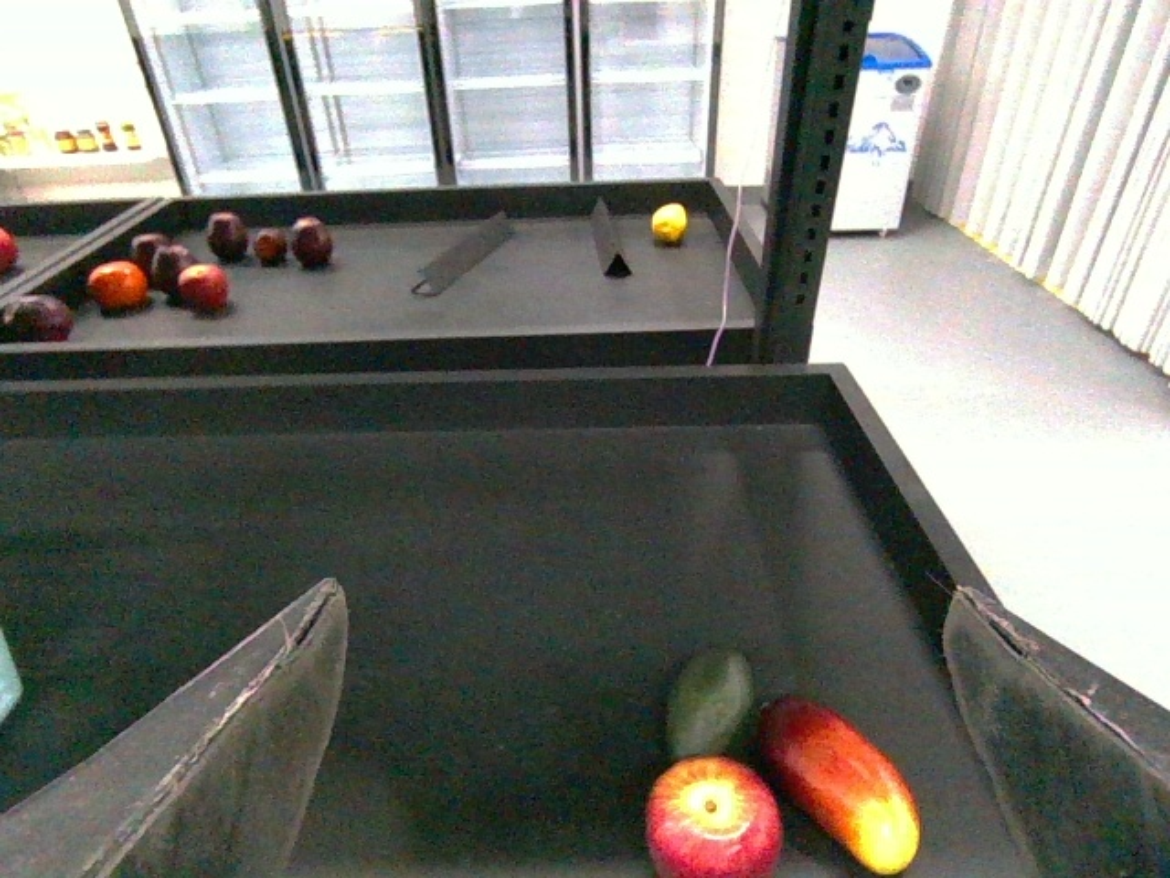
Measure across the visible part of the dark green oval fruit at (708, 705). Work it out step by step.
Physical span ~ 5.9 cm
Edges: (668, 705), (752, 705)
Span in the image = 752 - 668 = 84 px
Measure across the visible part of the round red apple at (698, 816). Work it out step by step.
Physical span ~ 7.6 cm
Edges: (648, 816), (779, 816)
Span in the image = 779 - 648 = 131 px
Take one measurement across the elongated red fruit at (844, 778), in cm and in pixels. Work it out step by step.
Physical span ~ 5.9 cm
Edges: (811, 815), (873, 746)
Span in the image = sqrt((873 - 811)**2 + (815 - 746)**2) = 93 px
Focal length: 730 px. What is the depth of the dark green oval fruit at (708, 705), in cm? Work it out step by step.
Depth = focal length * physical span / span in the image = 730 * 5.9 / 84 = 51.3 cm
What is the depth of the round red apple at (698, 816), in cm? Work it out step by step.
Depth = focal length * physical span / span in the image = 730 * 7.6 / 131 = 42.4 cm
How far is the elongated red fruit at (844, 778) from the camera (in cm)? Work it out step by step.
Depth = focal length * physical span / span in the image = 730 * 5.9 / 93 = 46.3 cm
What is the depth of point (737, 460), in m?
0.84
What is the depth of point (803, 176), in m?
0.77
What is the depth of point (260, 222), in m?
1.57
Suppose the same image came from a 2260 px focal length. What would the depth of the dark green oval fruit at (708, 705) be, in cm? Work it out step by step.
Depth = focal length * physical span / span in the image = 2260 * 5.9 / 84 = 158.7 cm
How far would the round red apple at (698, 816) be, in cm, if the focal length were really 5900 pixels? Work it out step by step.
Depth = focal length * physical span / span in the image = 5900 * 7.6 / 131 = 342.3 cm
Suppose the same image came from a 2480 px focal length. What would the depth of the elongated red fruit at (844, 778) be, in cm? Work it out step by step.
Depth = focal length * physical span / span in the image = 2480 * 5.9 / 93 = 157.3 cm
